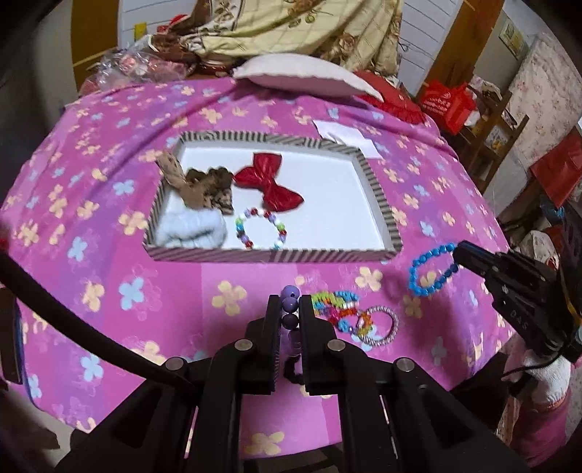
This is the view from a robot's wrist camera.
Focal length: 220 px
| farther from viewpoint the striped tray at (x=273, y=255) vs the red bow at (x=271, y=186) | the red bow |
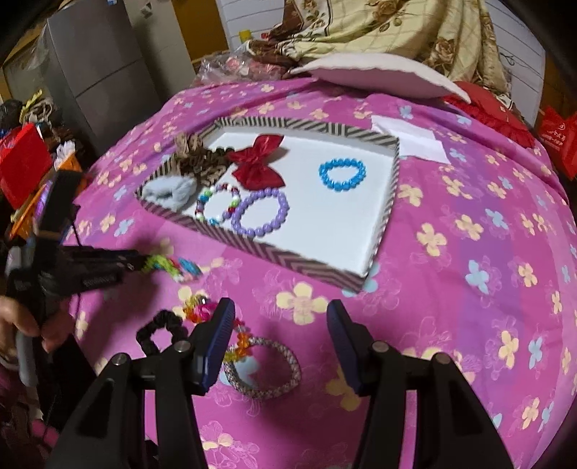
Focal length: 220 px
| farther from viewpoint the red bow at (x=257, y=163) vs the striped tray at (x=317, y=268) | the red bow |
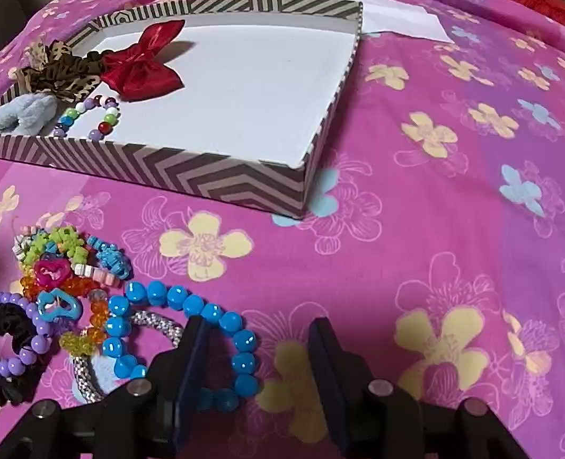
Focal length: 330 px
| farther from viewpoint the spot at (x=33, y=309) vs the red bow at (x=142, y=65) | the red bow at (x=142, y=65) |
